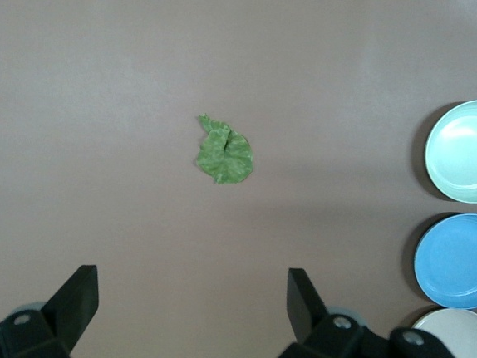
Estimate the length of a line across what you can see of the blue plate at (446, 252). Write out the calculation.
Physical size: about 18.2 cm
Edge pixels: (445, 218), (445, 306)
Apparent size = 306 - 218 = 88 px
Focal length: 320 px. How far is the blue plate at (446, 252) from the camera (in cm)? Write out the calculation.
Depth = focal length * physical size / apparent size = 320 * 18.2 / 88 = 66.2 cm
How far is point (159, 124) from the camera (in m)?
0.631
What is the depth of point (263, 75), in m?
0.619
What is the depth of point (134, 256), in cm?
65.9
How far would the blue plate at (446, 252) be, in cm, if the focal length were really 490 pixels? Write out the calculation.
Depth = focal length * physical size / apparent size = 490 * 18.2 / 88 = 101.3 cm
